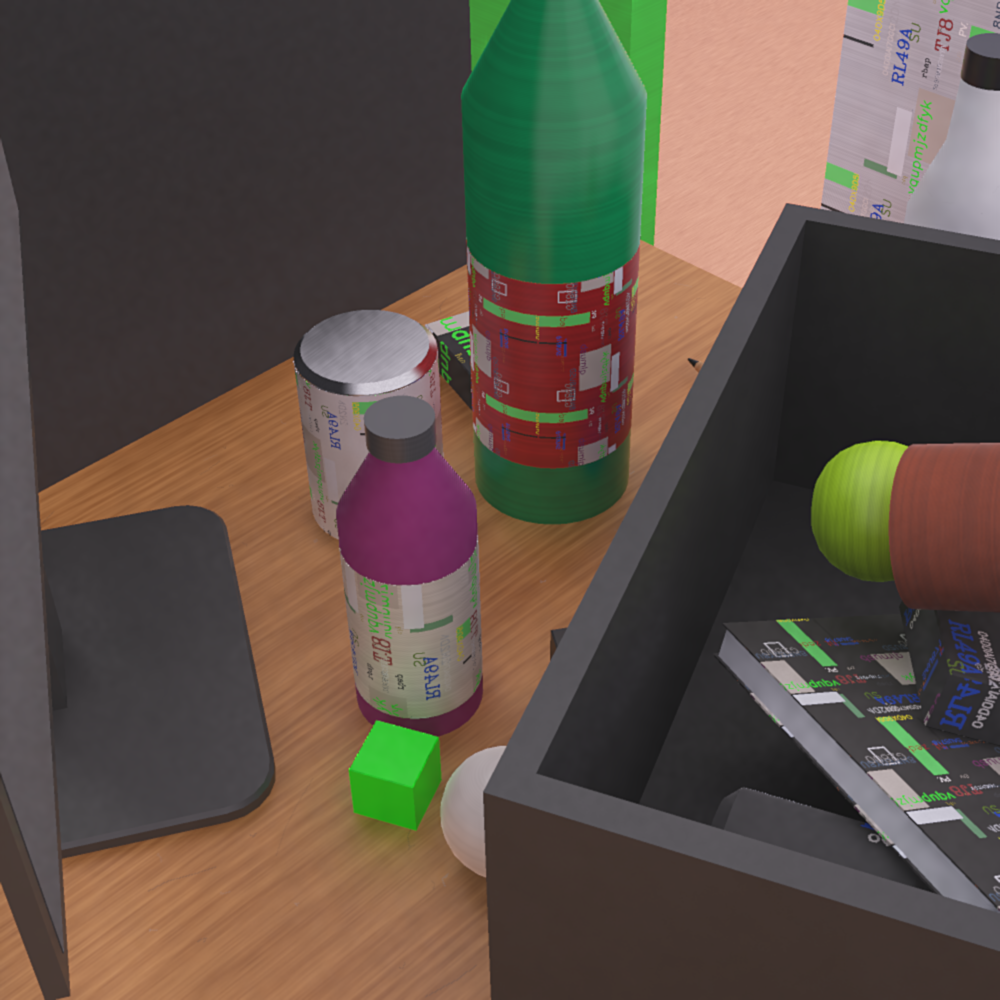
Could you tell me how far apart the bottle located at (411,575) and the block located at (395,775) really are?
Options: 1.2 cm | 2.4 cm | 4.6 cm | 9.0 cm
9.0 cm
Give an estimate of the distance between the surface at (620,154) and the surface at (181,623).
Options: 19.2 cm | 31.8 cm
31.8 cm
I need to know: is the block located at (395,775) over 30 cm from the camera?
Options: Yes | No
Yes
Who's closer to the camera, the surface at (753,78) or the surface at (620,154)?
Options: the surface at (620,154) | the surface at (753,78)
the surface at (620,154)
